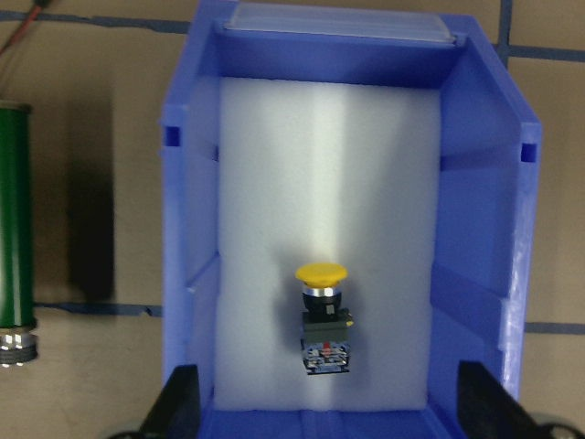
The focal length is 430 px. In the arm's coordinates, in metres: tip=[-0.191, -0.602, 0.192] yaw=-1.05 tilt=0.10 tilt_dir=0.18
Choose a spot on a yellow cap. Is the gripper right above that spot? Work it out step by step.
Yellow cap: pixel (324, 274)
Spot straight below the gripper: (303, 293)
Error right in the image: about 0.016 m
Error up in the image: about 0.013 m
Image right, in the arm's axes = (cos(yaw), sin(yaw)) = (cos(-1.05), sin(-1.05)) = (0.498, -0.867)
Image up, in the arm's axes = (-sin(yaw), cos(yaw)) = (0.867, 0.498)
Move = error right * image right + error up * image up = 0.016 * (0.498, -0.867) + 0.013 * (0.867, 0.498) = (0.019, -0.007) m
Target = tip + move = (-0.191, -0.602) + (0.019, -0.007) = (-0.172, -0.609) m
Length of the move = sqrt(0.019^2 + (-0.007)^2) = 0.02025 m
Lined up (within 0.02 m)? 0.02025 >= 0.02, so no
